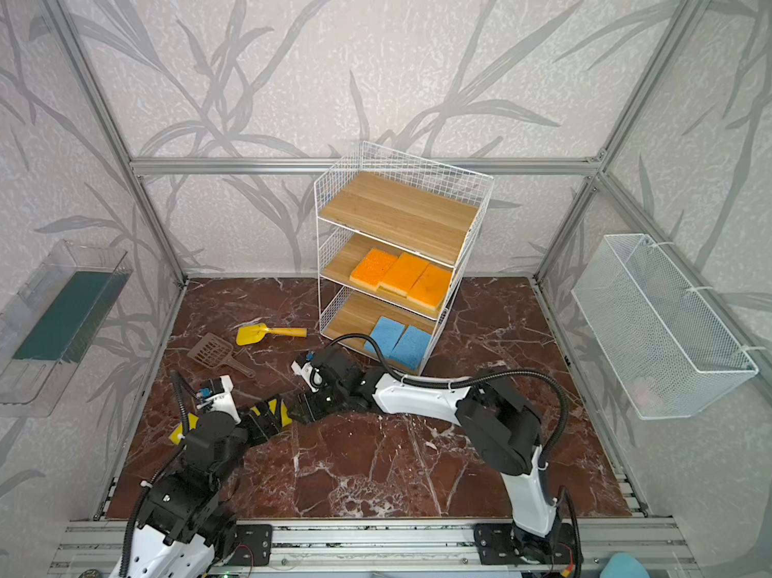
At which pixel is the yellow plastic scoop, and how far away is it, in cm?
(251, 333), 107.7 cm
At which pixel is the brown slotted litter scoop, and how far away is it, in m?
(211, 350), 1.054 m
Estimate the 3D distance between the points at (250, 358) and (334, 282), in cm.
34.1
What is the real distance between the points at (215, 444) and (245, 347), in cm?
52.6
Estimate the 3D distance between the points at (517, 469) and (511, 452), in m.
0.032
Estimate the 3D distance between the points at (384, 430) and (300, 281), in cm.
54.8
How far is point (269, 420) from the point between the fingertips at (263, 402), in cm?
9.8
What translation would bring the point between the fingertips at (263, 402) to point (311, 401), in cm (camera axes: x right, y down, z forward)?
9.5, 0.5, 2.5
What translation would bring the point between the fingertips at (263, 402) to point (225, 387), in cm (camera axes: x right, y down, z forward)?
-4.9, -4.8, -9.1
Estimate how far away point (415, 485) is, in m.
0.831
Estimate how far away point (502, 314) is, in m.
1.146
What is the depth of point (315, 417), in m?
0.790
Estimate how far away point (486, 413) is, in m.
0.514
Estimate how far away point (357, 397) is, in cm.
69.4
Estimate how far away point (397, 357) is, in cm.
101.3
